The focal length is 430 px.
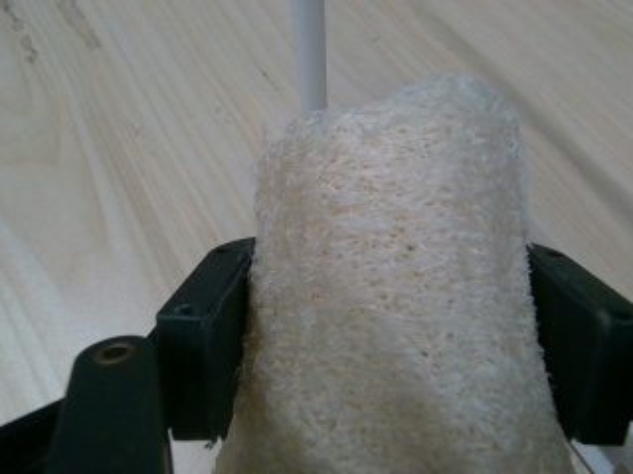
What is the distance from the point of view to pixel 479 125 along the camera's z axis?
78mm

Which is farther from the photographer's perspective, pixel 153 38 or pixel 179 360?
pixel 153 38

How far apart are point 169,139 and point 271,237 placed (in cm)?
11.7

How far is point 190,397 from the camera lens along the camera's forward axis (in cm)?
7.0

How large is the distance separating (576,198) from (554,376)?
0.110 metres

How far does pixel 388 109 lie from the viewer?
0.078 metres

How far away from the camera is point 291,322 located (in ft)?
0.241

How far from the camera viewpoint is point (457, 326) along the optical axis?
66 mm

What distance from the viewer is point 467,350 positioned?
0.065 m

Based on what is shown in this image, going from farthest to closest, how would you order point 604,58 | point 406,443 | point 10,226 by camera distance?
point 604,58 → point 10,226 → point 406,443

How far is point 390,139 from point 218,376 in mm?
50

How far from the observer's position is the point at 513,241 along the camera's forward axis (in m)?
0.077

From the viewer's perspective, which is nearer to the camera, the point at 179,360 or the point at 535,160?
the point at 179,360

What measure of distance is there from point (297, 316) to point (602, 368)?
5.0cm

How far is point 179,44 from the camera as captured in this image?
0.200 metres

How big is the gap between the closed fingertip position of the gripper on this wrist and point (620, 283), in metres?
0.101

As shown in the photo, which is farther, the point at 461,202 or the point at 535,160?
the point at 535,160

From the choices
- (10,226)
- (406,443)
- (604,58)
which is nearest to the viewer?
(406,443)

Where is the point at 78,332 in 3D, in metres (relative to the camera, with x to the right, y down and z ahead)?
(-0.080, 0.032, 0.148)

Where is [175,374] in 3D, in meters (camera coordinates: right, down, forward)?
(-0.022, 0.022, 0.069)

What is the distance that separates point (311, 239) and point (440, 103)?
0.114 ft

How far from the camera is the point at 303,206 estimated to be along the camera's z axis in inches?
3.04

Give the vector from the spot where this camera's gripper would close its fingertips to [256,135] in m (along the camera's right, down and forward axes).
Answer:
(-0.039, -0.048, 0.066)

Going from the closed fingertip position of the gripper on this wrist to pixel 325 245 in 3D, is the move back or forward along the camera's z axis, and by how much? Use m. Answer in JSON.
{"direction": "back", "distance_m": 0.038}

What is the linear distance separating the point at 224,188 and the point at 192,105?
0.044 m

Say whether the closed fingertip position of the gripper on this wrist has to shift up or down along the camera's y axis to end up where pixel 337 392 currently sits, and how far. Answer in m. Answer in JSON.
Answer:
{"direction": "down", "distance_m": 0.017}

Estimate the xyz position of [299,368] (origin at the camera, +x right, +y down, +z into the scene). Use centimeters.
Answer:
(-0.3, 2.1, 7.0)
